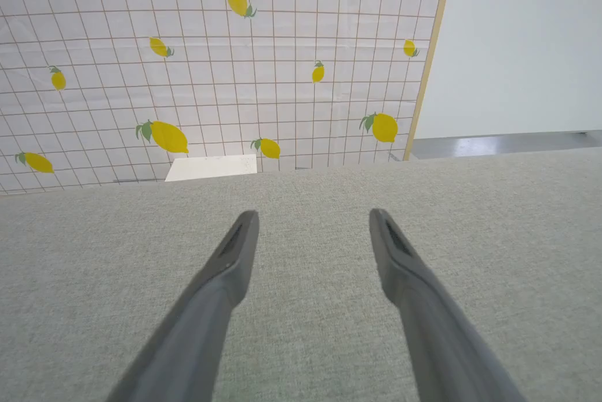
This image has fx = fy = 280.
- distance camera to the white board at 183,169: 0.738 meters
